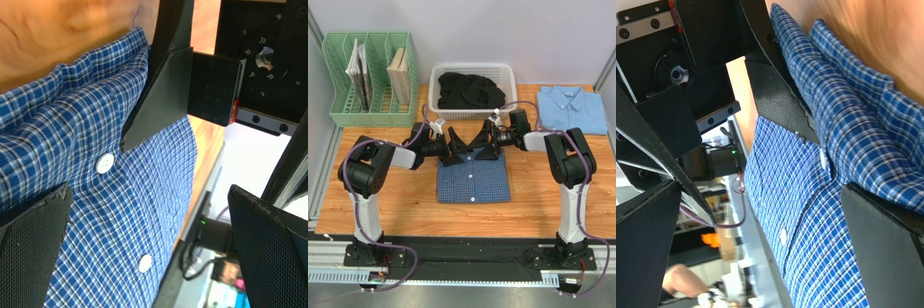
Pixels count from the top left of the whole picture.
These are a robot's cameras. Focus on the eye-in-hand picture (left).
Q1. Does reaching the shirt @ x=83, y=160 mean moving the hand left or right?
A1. For the shirt @ x=83, y=160, it's left.

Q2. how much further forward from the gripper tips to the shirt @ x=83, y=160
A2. I'd say 0.5 in.

